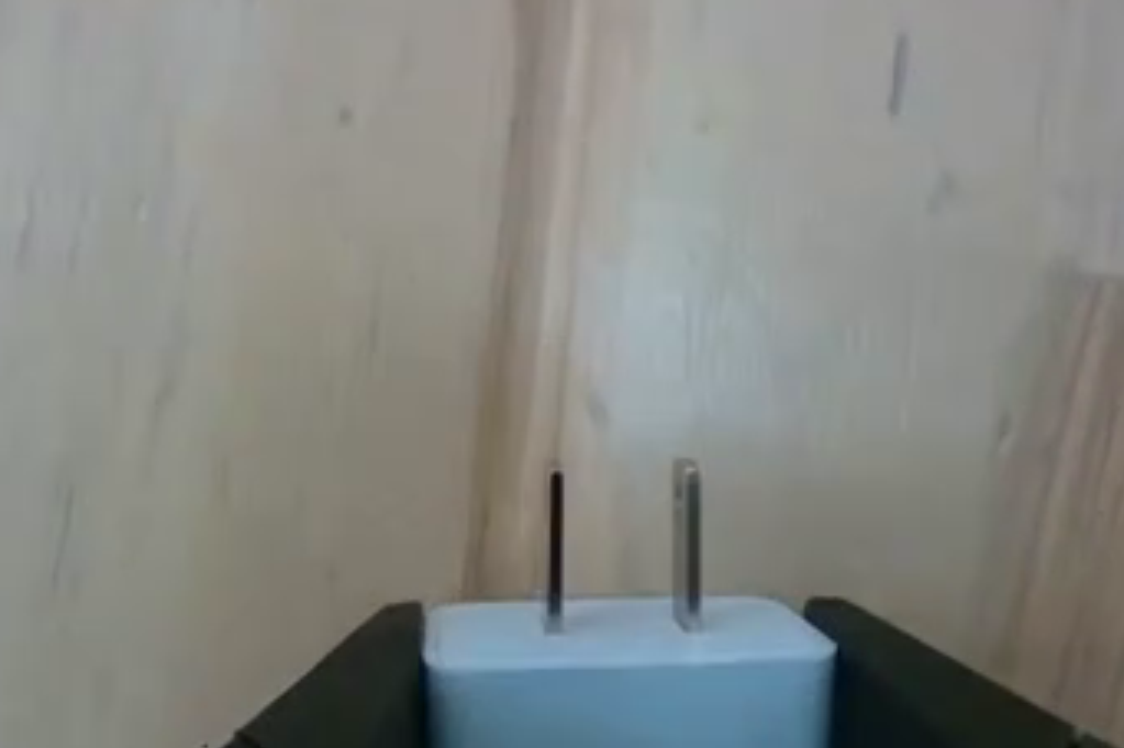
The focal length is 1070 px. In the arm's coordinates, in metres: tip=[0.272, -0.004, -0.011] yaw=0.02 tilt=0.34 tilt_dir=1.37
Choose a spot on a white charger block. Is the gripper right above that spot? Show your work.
White charger block: pixel (631, 736)
Going straight down, the gripper lands at: (632, 641)
Offset right in the picture: about -0.004 m
Offset up in the picture: about -0.003 m
Picture right, in the arm's axes = (cos(yaw), sin(yaw)) = (cos(0.02), sin(0.02)) = (1.000, 0.020)
Picture up, in the arm's axes = (-sin(yaw), cos(yaw)) = (-0.020, 1.000)
Move = offset right * picture right + offset up * picture up = -0.004 * (1.000, 0.020) + (-0.003) * (-0.020, 1.000) = (-0.004, -0.003) m
New position = tip + move = (0.272, -0.004) + (-0.004, -0.003) = (0.268, -0.007) m
Distance to move = sqrt((-0.004)^2 + (-0.003)^2) = 0.005 m
Lined up (within 0.02 m)? 0.005 < 0.02, so yes
